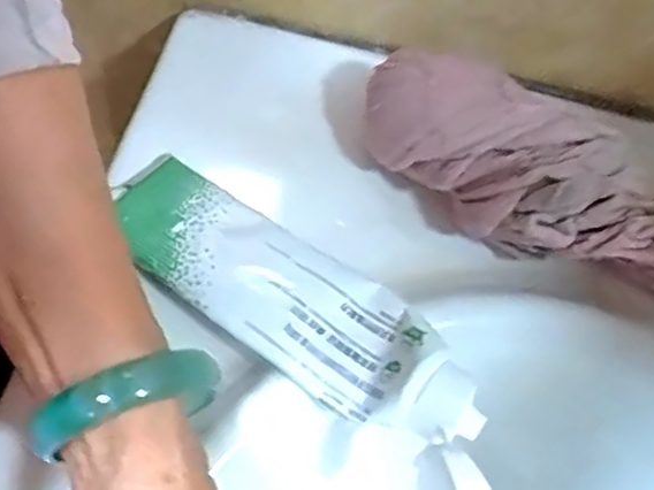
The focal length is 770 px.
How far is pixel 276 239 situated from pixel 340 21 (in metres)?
0.135

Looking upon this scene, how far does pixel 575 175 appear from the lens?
0.312 meters

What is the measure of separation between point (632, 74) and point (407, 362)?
0.661 ft

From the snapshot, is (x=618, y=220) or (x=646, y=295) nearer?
(x=618, y=220)

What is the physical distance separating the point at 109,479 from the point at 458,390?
130 mm

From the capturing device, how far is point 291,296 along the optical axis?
1.014 feet

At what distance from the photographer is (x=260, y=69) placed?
0.410 metres

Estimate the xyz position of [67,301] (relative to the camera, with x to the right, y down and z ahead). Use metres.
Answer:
(-0.083, 0.018, 0.242)

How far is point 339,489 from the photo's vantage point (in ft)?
1.127

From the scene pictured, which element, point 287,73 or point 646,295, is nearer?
point 646,295

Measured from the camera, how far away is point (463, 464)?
0.261 m

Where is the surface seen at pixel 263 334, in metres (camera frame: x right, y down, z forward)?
(-0.025, 0.035, 0.303)

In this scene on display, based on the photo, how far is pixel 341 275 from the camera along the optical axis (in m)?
0.321

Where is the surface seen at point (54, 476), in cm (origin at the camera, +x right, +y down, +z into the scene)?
(-10.7, 9.1, 29.7)

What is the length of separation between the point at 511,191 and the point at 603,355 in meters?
0.079

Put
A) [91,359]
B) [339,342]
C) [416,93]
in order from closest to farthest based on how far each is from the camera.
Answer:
[91,359], [339,342], [416,93]

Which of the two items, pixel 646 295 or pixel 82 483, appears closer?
pixel 82 483

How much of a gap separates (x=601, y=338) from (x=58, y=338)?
0.708 feet

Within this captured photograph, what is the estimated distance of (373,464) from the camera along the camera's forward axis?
34.4 cm

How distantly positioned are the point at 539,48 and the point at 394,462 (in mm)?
215

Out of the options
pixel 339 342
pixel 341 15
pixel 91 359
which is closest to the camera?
pixel 91 359

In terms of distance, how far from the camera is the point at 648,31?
358mm

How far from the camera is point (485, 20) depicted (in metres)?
0.376
